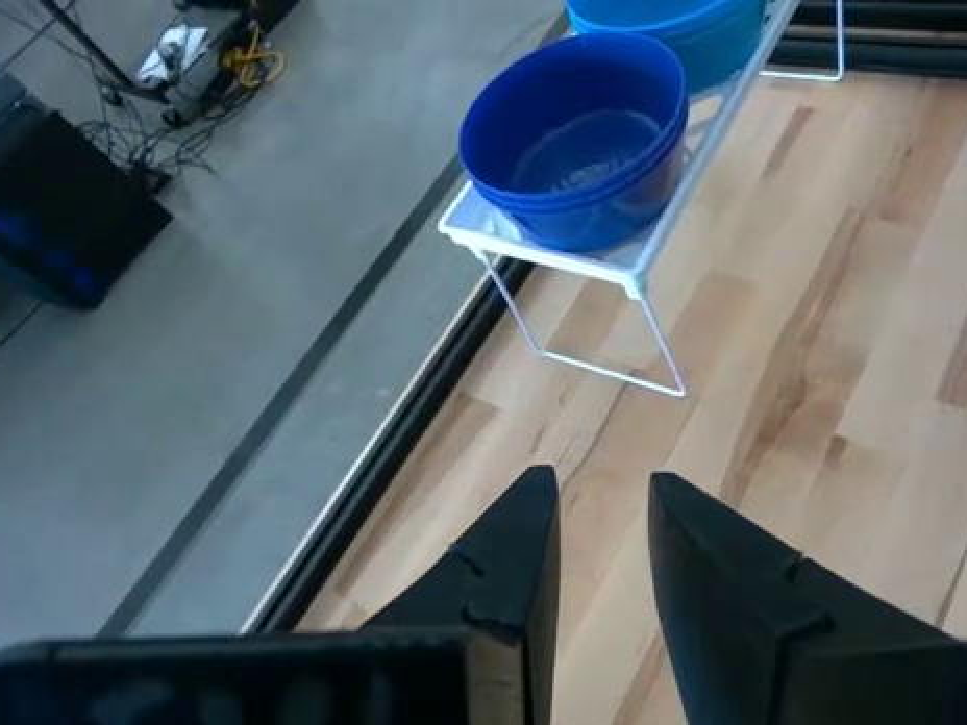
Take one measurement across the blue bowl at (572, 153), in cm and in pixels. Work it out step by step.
Physical span ~ 11.7 cm
Edge pixels: (461, 142), (682, 142)
Span in pixels = 682 - 461 = 221 px
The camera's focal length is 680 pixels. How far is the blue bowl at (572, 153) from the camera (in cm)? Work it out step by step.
Depth = focal length * physical span / span in pixels = 680 * 11.7 / 221 = 36.0 cm
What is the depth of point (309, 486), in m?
1.628
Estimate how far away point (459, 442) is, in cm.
51.2
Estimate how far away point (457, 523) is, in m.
0.479
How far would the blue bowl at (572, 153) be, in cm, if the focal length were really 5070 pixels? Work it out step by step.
Depth = focal length * physical span / span in pixels = 5070 * 11.7 / 221 = 268.4 cm
